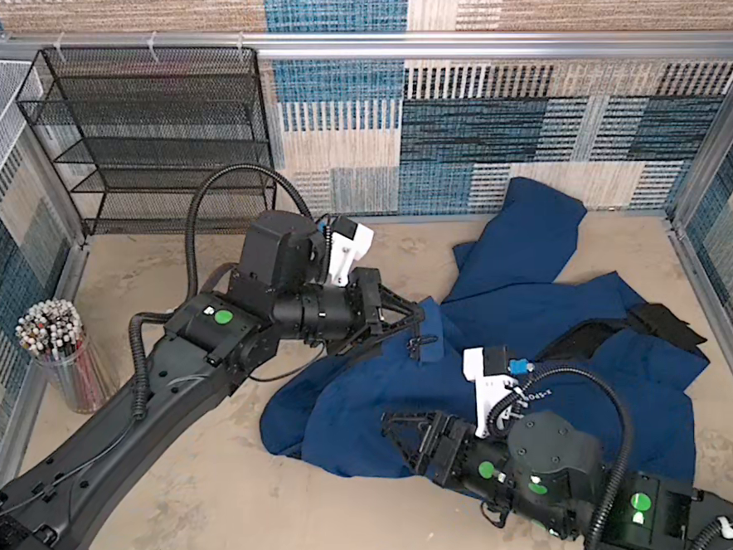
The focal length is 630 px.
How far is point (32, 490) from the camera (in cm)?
43.4
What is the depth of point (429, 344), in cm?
69.1
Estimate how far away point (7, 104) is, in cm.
85.3
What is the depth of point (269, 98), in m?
1.056
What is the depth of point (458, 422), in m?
0.596
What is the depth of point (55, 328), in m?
0.847
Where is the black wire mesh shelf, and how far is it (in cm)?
(142, 139), 111.9 cm
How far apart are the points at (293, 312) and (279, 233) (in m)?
0.090
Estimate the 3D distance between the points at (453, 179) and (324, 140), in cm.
25.8
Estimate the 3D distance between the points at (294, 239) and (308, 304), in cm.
7.4
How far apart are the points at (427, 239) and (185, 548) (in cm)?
67.1
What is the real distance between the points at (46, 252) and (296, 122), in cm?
52.2
